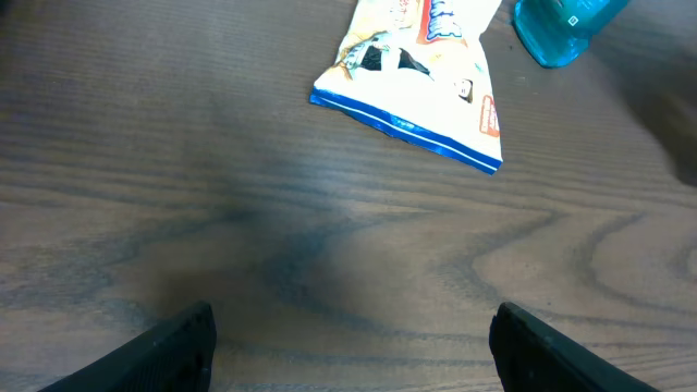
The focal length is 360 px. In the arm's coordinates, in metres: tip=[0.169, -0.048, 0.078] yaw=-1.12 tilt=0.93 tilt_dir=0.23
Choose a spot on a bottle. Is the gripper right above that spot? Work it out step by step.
Bottle: at (555, 23)
Going straight down, the gripper lands at: (295, 340)
Gap right in the picture ≈ 0.200 m
Gap up in the picture ≈ 0.255 m
Picture right, in the arm's axes = (cos(yaw), sin(yaw)) = (cos(-1.12), sin(-1.12)) = (0.436, -0.900)
Picture up, in the arm's axes = (-sin(yaw), cos(yaw)) = (0.900, 0.436)
Move = gap right × picture right + gap up × picture up = 0.200 × (0.436, -0.900) + 0.255 × (0.900, 0.436) = (0.317, -0.069) m
Target = tip + move = (0.169, -0.048) + (0.317, -0.069) = (0.486, -0.117) m
Distance to move = √(0.317² + (-0.069)²) = 0.324 m
Lined up (within 0.02 m)? 0.324 ≥ 0.02, so no
